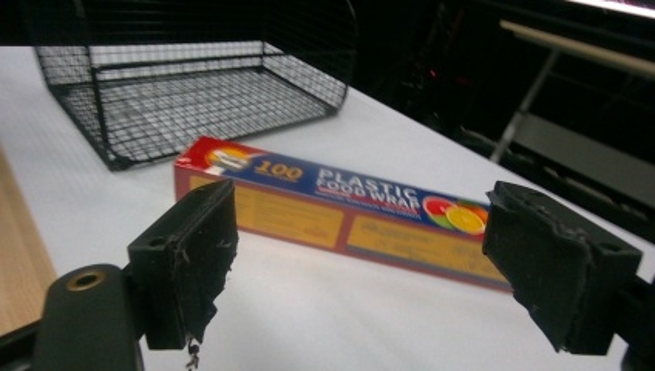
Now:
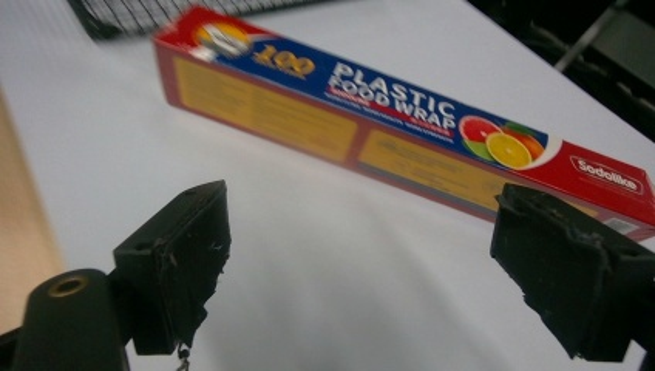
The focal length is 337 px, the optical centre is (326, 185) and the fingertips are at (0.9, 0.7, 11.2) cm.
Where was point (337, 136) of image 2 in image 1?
[328, 225]
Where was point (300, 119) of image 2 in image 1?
[295, 215]
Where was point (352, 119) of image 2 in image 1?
[339, 209]
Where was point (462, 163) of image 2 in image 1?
[431, 234]
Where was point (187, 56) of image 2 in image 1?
[200, 173]
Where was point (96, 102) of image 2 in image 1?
[115, 220]
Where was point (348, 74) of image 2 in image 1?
[330, 176]
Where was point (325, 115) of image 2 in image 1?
[316, 208]
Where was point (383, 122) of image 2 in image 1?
[363, 208]
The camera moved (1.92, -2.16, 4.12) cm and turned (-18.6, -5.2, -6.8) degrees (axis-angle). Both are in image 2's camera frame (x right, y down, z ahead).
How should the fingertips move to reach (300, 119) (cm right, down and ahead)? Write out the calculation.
In image 1: (295, 215)
Lens distortion: small
Corrected for the turn = (295, 215) rotated by (18.6, 5.2, 6.8) degrees = (329, 102)
Disparity in x = 329 - 300 = 29 px
Pixels from centre = 329 - 326 = 3 px
Depth = (focal length · move right - pixels from centre · move ahead) / disparity = (337 · 1.92 - 3 · 4.12) / 29 = (647.04 - 12.36) / 29 = 634.68 / 29 = 21.9 cm
Right of the camera = (x - centre x) · depth / focal length = (300 - 326) · 21.9 / 337 = -1.7 cm
Down from the camera = (y - centre y) · depth / focal length = (119 - 185) · 21.9 / 337 = -4.3 cm
Offset = (right, down, depth) - fingertips = (-1.7, -4.3, 21.9) - (0.9, 0.7, 11.2) = (-2.6, -5.0, 10.7) cm
Between the fingers? no
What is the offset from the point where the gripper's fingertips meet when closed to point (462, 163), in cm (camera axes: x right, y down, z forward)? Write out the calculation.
In image 1: (431, 234)
Lens distortion: small
Corrected for the turn = (431, 234) rotated by (18.6, 5.2, 6.8) degrees = (466, 138)
Disparity in y = 138 - 163 = -25 px
Pixels from centre = 138 - 185 = -47 px
Depth = (focal length · move down - pixels from centre · move ahead) / disparity = (337 · (-2.16) - (-47) · 4.12) / (-25) = (-727.92 - (-193.64)) / (-25) = -534.28 / (-25) = 21.4 cm
Right of the camera = (x - centre x) · depth / focal length = (462 - 326) · 21.4 / 337 = 8.6 cm
Down from the camera = (y - centre y) · depth / focal length = (163 - 185) · 21.4 / 337 = -1.4 cm
Offset = (right, down, depth) - fingertips = (8.6, -1.4, 21.4) - (0.9, 0.7, 11.2) = (7.7, -2.1, 10.2) cm
Between the fingers? no
